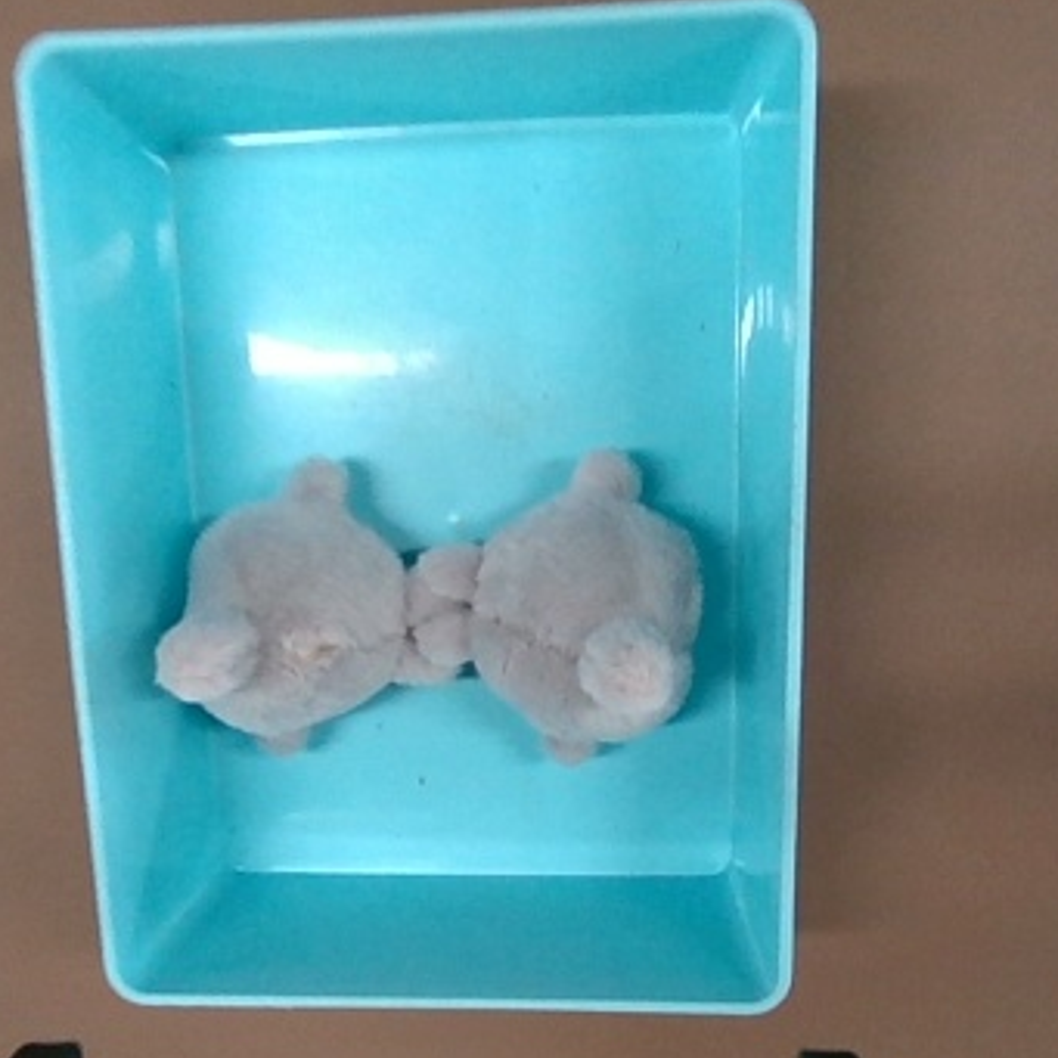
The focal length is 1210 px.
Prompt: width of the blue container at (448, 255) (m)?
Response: Roughly 0.244 metres.

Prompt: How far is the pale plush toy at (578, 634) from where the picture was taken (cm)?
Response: I'd say 41.5 centimetres.

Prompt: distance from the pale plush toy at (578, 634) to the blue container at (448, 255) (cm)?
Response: Looks like 16.3 centimetres.

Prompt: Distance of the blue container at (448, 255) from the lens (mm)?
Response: I'd estimate 464 millimetres.

